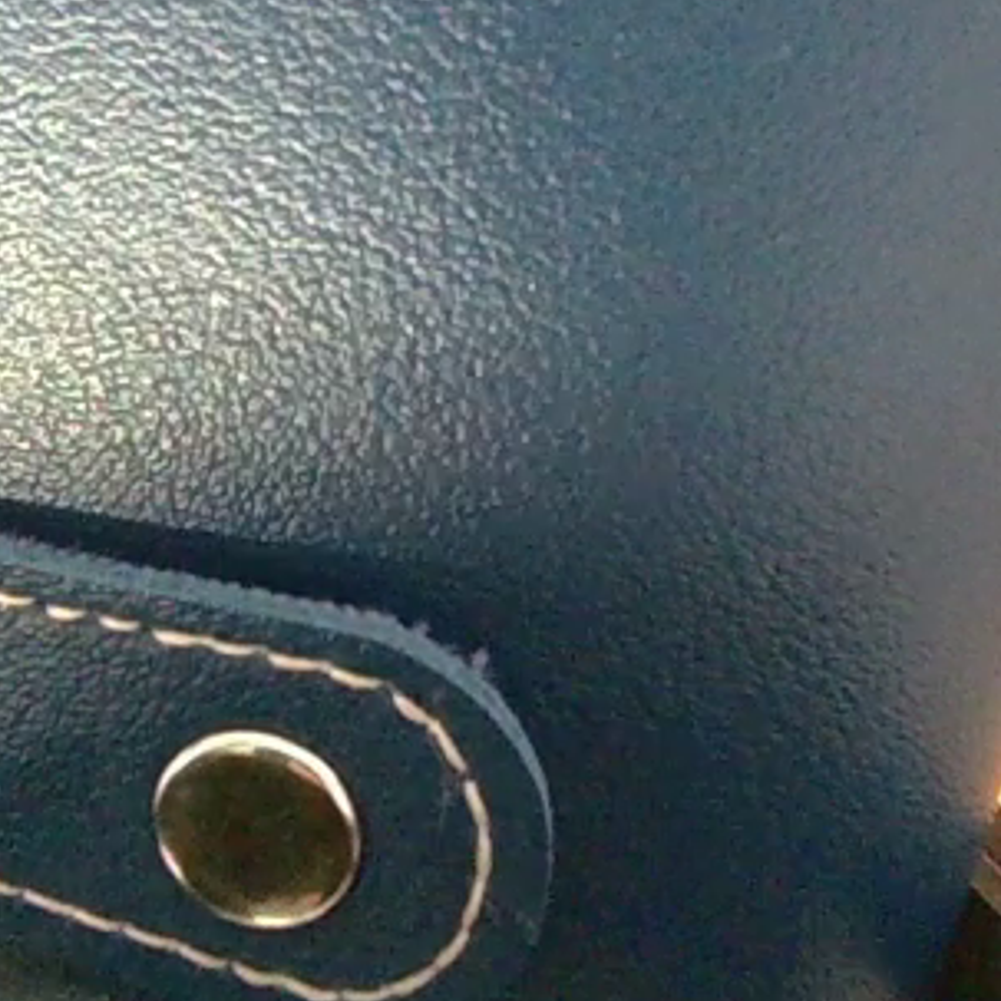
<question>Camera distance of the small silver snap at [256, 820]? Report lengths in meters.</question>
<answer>0.060</answer>
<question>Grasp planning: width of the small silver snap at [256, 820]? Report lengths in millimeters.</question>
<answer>10</answer>
